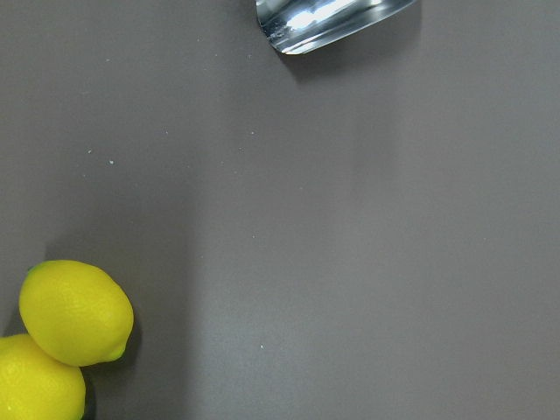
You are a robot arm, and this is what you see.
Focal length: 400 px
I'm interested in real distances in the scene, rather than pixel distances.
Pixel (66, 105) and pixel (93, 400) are 245 millimetres apart.
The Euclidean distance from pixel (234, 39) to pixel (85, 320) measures 241 millimetres.
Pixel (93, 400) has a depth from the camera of 338 millimetres.
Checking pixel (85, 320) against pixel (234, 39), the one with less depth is pixel (85, 320).
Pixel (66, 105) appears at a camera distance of 328 millimetres.
